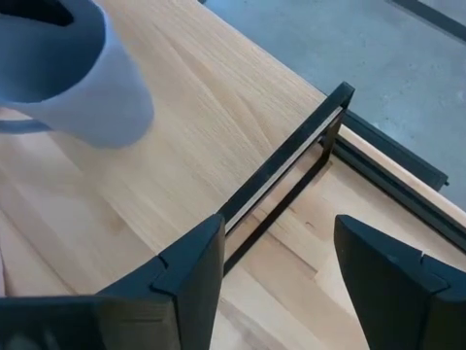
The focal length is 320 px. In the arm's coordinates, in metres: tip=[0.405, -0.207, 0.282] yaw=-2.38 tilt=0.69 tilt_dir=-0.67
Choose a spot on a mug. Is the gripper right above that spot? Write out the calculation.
Mug: pixel (57, 72)
Spot straight below the gripper: (295, 267)
Gap right in the picture ≈ -0.178 m
Gap up in the picture ≈ 0.137 m
Picture right, in the arm's axes = (cos(yaw), sin(yaw)) = (cos(-2.38), sin(-2.38)) = (-0.724, -0.690)
Picture up, in the arm's axes = (-sin(yaw), cos(yaw)) = (0.690, -0.724)
Move = gap right × picture right + gap up × picture up = -0.178 × (-0.724, -0.690) + 0.137 × (0.690, -0.724) = (0.223, 0.024) m
Goal = tip + move = (0.405, -0.207) + (0.223, 0.024) = (0.628, -0.183) m
Distance to move = √(0.223² + 0.024²) = 0.224 m
Lined up (within 0.02 m)? 0.224 ≥ 0.02, so no
